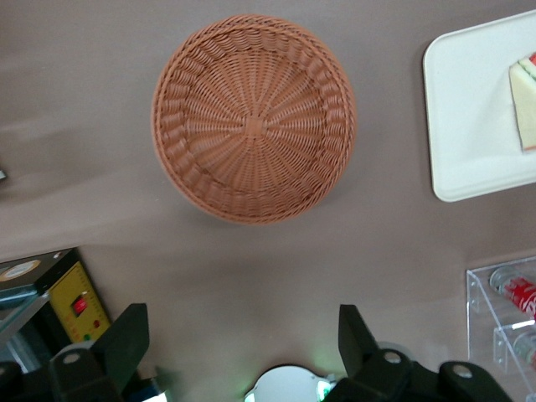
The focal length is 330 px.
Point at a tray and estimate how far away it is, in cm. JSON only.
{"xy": [469, 110], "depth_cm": 51.0}
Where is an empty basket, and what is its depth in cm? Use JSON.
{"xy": [254, 116], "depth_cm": 49.6}
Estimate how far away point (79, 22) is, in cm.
45.7
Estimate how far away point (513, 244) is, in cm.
59.9
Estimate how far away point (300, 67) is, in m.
0.468
